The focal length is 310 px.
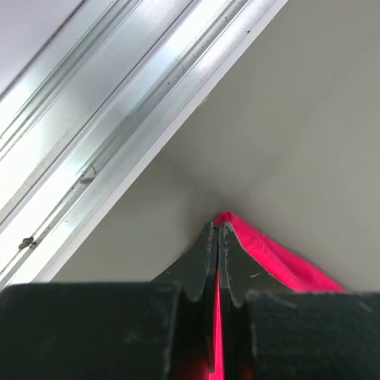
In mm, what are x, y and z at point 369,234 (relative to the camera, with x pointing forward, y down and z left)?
(221, 34, -135)

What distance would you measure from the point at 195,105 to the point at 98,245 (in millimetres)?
88

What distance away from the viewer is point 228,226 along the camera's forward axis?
137 mm

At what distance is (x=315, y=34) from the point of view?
0.17 meters

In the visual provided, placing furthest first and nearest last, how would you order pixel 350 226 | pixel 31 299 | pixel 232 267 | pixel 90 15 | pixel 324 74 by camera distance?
pixel 350 226 > pixel 324 74 > pixel 90 15 > pixel 232 267 > pixel 31 299

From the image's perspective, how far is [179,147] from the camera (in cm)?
16.2

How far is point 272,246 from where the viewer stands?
0.19 metres

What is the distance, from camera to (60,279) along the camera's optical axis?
0.16 metres

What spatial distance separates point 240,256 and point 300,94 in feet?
0.38

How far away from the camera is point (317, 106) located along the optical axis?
178mm

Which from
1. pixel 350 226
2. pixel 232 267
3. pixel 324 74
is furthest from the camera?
pixel 350 226

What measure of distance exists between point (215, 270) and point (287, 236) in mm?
122

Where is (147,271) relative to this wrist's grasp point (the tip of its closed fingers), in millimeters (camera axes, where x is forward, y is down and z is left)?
(28, 26, 38)

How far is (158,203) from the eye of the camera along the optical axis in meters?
0.17

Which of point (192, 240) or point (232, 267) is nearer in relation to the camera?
point (232, 267)

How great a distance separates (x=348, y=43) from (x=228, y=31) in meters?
0.07

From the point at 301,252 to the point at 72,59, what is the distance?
177 mm

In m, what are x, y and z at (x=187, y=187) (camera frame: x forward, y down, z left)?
(0.168, -0.001, 0.001)

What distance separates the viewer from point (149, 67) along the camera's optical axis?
159 mm

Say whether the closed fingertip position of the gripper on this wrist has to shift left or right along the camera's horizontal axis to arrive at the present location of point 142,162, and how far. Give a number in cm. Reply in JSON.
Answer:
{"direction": "left", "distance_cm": 3.8}

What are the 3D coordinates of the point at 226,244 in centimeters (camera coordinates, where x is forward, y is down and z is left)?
(11.2, 2.0, -1.3)

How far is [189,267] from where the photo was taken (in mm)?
91

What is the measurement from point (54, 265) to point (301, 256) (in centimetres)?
15.2

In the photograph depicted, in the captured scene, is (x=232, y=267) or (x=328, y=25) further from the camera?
(x=328, y=25)

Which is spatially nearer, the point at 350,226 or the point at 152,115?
the point at 152,115

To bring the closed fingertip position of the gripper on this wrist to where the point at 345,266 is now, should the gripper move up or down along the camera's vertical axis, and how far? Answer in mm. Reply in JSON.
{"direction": "down", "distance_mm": 38}

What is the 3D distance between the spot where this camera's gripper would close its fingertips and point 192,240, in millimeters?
33
